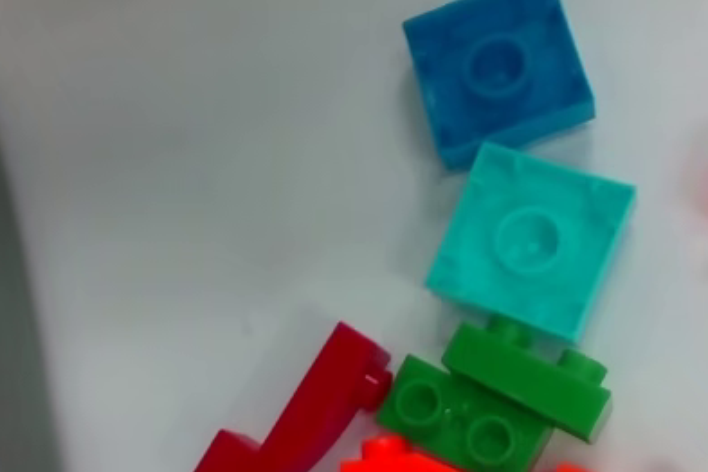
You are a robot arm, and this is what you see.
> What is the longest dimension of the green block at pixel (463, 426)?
about 31 millimetres
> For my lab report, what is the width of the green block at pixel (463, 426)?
about 16 millimetres
